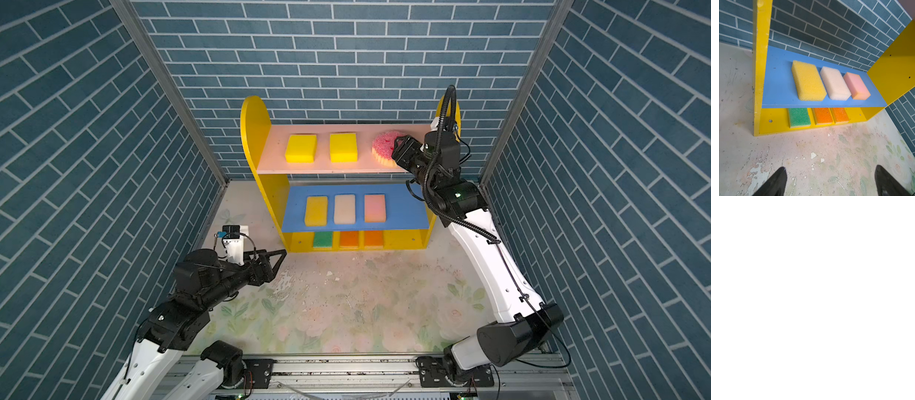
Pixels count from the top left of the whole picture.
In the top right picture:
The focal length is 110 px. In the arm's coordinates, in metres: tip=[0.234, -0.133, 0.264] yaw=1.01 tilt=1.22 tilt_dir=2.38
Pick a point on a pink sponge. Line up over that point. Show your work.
Pink sponge: at (857, 87)
Spot straight below the gripper: (775, 195)
Error right in the picture ≈ 0.158 m
Error up in the picture ≈ 0.274 m
Picture right, in the arm's axes = (cos(yaw), sin(yaw)) = (cos(1.01), sin(1.01)) = (0.532, 0.847)
Picture up, in the arm's axes = (-sin(yaw), cos(yaw)) = (-0.847, 0.532)
Move = error right · picture right + error up · picture up = 0.158 · (0.532, 0.847) + 0.274 · (-0.847, 0.532) = (-0.148, 0.280) m
Target = tip + move = (0.234, -0.133) + (-0.148, 0.280) = (0.086, 0.147) m
Distance to move = √((-0.148)² + 0.280²) = 0.317 m
Lined up to begin with (within 0.02 m)? 0.317 ≥ 0.02, so no
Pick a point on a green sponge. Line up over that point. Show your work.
Green sponge: at (799, 117)
Spot straight below the gripper: (775, 195)
Error right in the picture ≈ 0.013 m
Error up in the picture ≈ 0.196 m
Picture right, in the arm's axes = (cos(yaw), sin(yaw)) = (cos(1.01), sin(1.01)) = (0.532, 0.847)
Picture up, in the arm's axes = (-sin(yaw), cos(yaw)) = (-0.847, 0.532)
Move = error right · picture right + error up · picture up = 0.013 · (0.532, 0.847) + 0.196 · (-0.847, 0.532) = (-0.159, 0.115) m
Target = tip + move = (0.234, -0.133) + (-0.159, 0.115) = (0.075, -0.018) m
Distance to move = √((-0.159)² + 0.115²) = 0.196 m
Lined up to begin with (within 0.02 m)? 0.196 ≥ 0.02, so no
